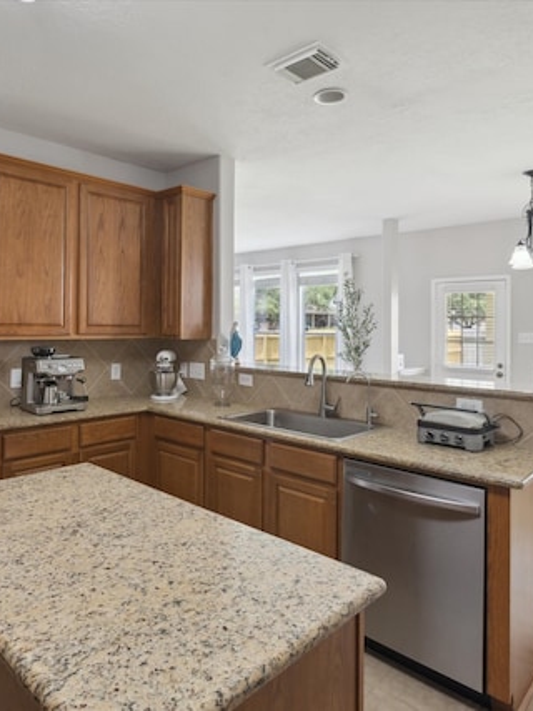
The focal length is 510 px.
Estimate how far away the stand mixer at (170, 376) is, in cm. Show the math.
Edge pixels: (171, 350), (167, 402)
Physical span: about 37.7 cm
Span in pixels = sqrt((171 - 167)^2 + (402 - 350)^2) = 52 px
Distance = focal length * physical span / span in pixels = 510 * 37.7 / 52 = 369.8 cm
